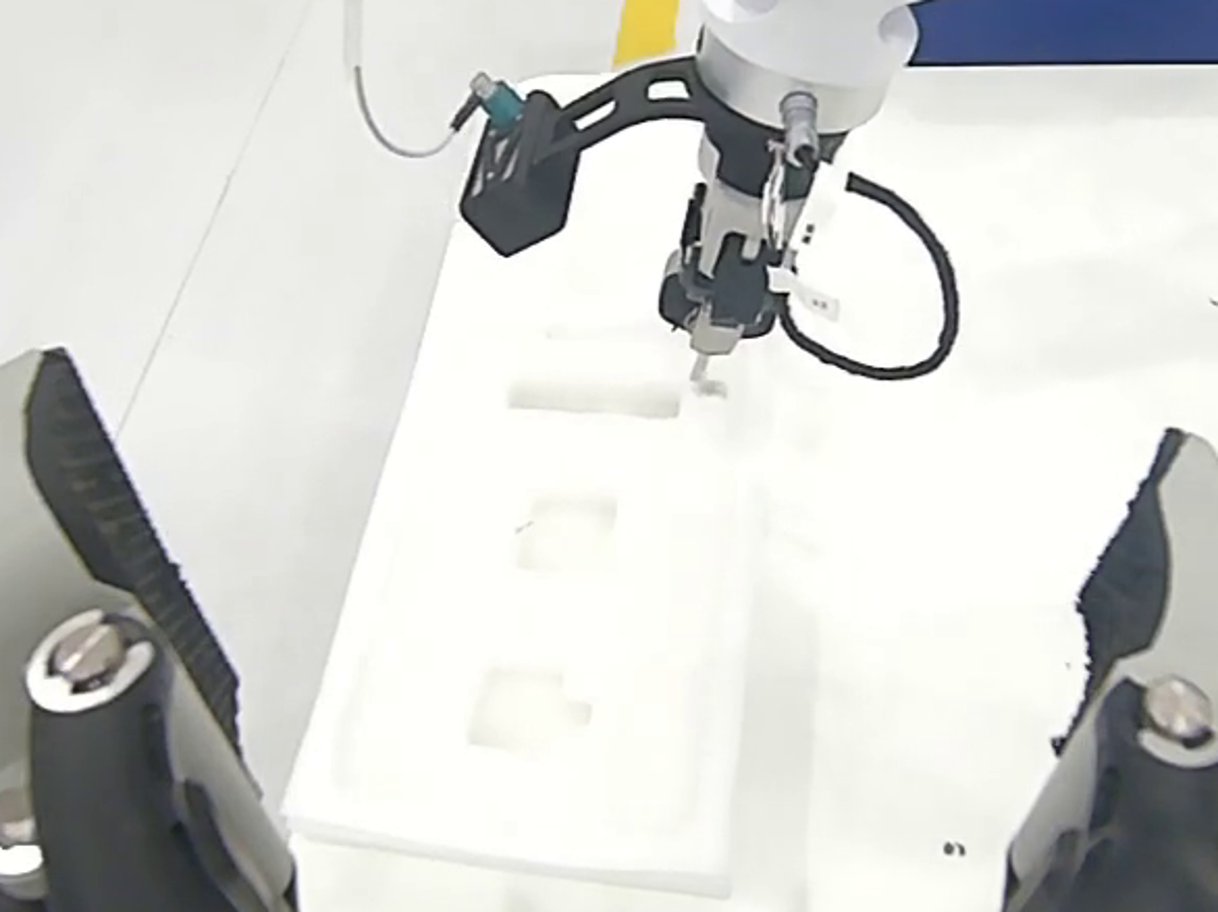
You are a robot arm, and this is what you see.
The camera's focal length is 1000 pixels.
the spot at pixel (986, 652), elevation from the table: 0 inches
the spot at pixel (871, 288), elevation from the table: 0 inches
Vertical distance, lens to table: 19 inches
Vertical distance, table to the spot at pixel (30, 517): 16 inches
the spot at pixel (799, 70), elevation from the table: 10 inches
